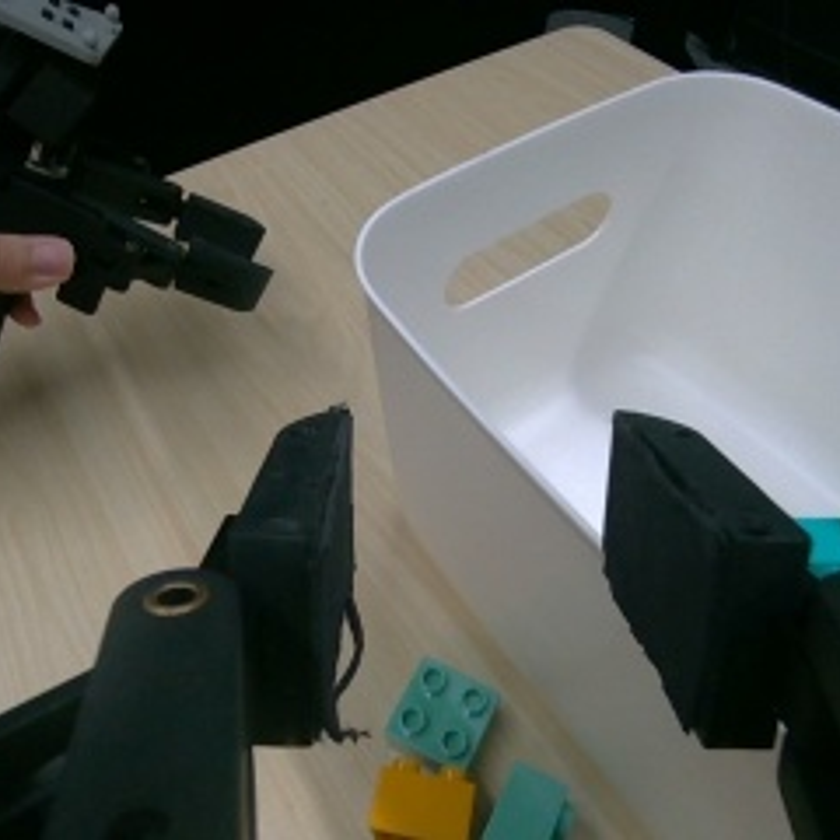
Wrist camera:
how wide the blue block at pixel column 446, row 708 is, in cm? Number only.
3.0

What distance separates the blue block at pixel column 446, row 708 from the camera, in cm? Number only.
26.8

For this image, determine the depth of the white bin. In cm, please. Number only.
29.8

